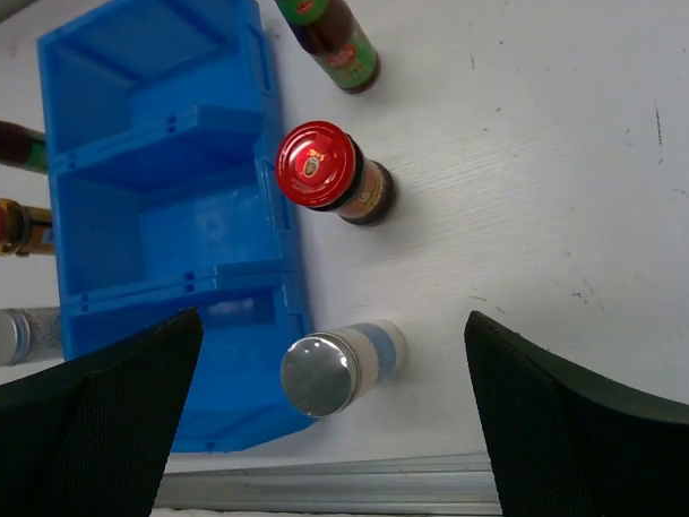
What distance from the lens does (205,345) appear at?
1.732 ft

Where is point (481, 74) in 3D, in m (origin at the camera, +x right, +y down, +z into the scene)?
(0.133, -0.178, 0.428)

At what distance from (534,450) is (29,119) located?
0.81 meters

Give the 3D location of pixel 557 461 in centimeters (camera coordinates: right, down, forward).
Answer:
(4.0, 3.8, 8.1)

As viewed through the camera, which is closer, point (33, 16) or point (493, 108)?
point (493, 108)

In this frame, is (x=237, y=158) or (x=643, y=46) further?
(x=237, y=158)

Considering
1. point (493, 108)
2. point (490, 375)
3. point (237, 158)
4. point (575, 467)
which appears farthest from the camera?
point (237, 158)

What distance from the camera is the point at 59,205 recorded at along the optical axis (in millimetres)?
474

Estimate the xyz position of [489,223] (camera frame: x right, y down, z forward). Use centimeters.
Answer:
(13.7, -3.3, 41.7)

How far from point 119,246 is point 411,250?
35.0cm

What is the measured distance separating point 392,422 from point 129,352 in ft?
1.25

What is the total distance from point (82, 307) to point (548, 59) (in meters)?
0.52

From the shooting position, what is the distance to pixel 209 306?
52.8cm

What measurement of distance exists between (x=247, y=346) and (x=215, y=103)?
0.968 ft

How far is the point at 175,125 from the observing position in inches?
16.51

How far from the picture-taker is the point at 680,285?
35.7 cm

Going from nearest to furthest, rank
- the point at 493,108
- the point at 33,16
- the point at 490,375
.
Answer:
the point at 490,375, the point at 493,108, the point at 33,16

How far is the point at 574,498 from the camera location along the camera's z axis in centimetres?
7.5

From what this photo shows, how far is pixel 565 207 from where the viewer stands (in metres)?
0.39

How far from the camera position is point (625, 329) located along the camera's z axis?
14.57 inches

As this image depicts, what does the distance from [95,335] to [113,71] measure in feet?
1.08

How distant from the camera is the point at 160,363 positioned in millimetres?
118

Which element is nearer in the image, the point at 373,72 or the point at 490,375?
the point at 490,375
